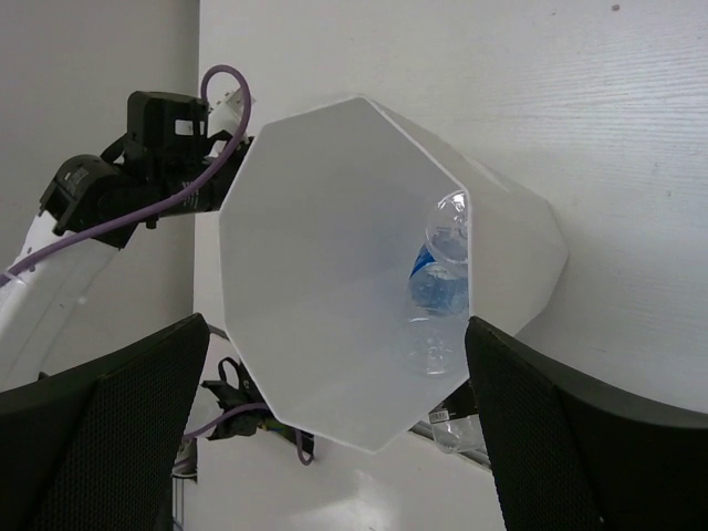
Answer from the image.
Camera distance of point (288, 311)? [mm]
Around 368 millimetres.
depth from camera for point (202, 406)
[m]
Roughly 0.625 metres from the viewpoint.
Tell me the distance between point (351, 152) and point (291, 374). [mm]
Close to 176 millimetres.
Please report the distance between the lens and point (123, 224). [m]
0.387 metres from the camera.
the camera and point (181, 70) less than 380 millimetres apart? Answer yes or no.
no
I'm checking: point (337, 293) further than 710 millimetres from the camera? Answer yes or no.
no
